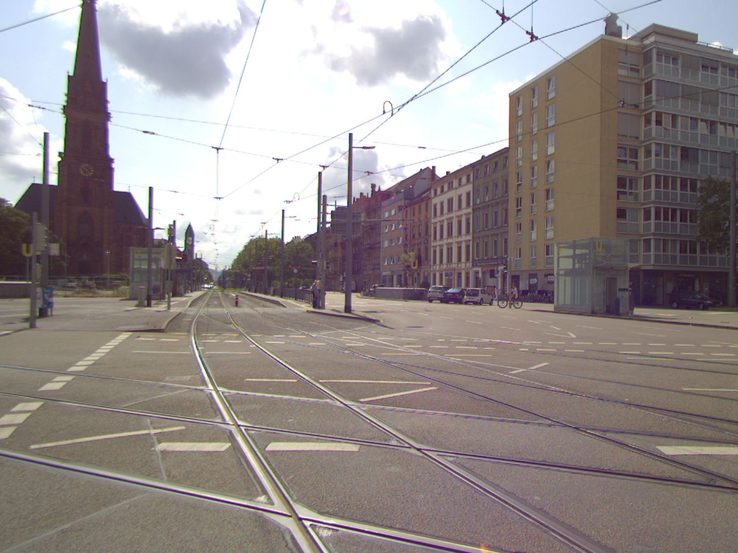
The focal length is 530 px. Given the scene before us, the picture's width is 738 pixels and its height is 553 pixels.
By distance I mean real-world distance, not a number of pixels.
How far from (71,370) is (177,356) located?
2041 millimetres

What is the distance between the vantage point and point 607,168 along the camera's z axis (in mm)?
45180

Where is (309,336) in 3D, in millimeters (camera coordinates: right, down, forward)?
(-1660, 1636, 15415)

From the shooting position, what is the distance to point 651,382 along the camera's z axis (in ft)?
26.2

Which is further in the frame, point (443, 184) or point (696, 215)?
point (443, 184)

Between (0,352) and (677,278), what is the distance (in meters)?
52.8

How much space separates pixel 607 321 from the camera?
21.8 meters

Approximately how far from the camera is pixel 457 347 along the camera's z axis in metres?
12.6

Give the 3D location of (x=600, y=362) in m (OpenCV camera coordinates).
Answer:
(4.55, 1.62, 10.09)

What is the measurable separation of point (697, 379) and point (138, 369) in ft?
30.8

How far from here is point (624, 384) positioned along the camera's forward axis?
7724 mm

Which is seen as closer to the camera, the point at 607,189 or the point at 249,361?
the point at 249,361

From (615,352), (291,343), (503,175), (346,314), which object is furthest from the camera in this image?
(503,175)

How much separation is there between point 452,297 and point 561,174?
51.5ft

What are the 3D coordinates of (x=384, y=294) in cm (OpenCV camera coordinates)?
(203, 212, 6704)

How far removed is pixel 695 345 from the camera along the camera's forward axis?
12803mm

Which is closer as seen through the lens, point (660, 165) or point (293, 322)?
point (293, 322)

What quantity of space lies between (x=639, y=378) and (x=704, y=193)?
39.7 m

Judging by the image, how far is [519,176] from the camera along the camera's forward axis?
2245 inches

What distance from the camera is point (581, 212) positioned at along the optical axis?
46.9m

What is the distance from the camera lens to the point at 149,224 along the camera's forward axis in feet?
115

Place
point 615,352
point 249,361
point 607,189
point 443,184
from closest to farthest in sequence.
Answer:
point 249,361
point 615,352
point 607,189
point 443,184

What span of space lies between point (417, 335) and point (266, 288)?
61482 mm
